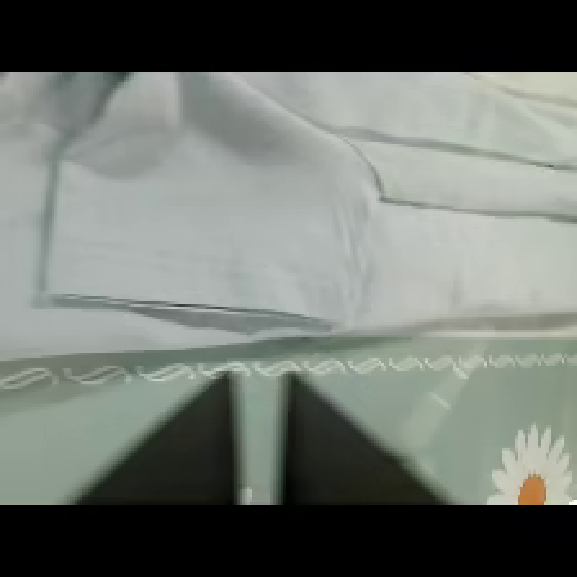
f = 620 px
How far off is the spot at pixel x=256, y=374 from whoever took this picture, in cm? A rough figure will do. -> I'd say 35 cm.
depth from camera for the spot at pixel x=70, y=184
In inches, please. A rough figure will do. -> Somewhere near 11 in.
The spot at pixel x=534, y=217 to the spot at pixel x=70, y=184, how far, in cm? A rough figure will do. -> Just about 37 cm.
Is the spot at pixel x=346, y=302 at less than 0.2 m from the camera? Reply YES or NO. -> NO
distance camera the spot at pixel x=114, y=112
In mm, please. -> 291 mm or so.
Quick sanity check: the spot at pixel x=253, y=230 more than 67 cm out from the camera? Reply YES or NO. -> NO
